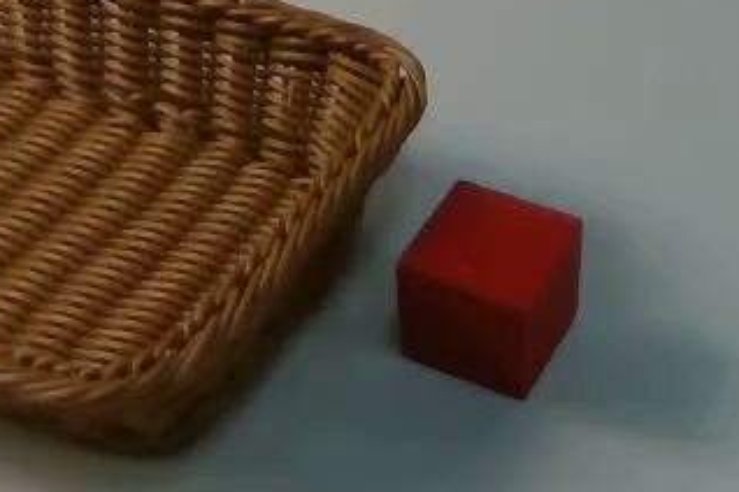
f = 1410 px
**Question:** How far into the scene is the cube, counting from the camera? A rough figure will do.
**Answer:** Roughly 48 cm.

**Question:** The cube — how wide is it in reality? A rough figure will do.
**Answer:** Probably around 7 cm.

**Question:** How far away from the viewer does the basket sit? A rough figure will do.
**Answer:** Roughly 56 cm.

**Question:** I'd like to know the distance between the basket at (22,205) and the cube at (489,286). A rough figure will do.
**Answer:** My estimate is 21 cm.

